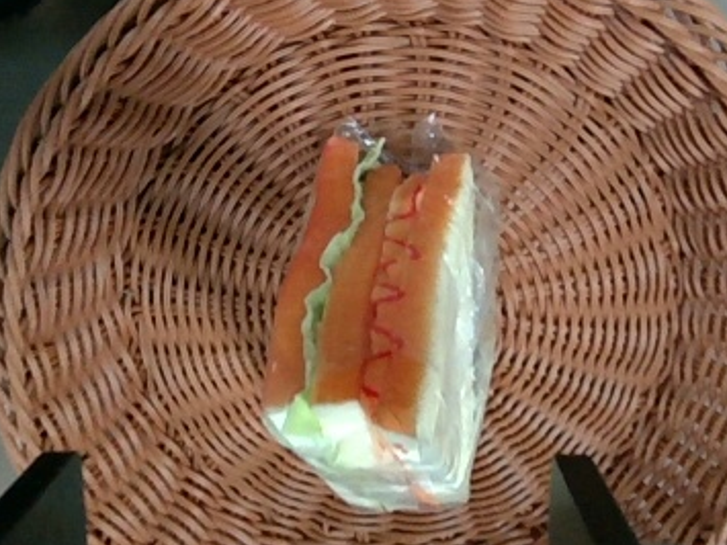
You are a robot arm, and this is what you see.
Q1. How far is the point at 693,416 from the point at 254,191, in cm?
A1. 18.8

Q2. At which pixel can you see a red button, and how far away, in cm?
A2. No red button visible

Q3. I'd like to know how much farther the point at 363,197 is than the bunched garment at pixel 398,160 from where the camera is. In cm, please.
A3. Can't see any bunched garment

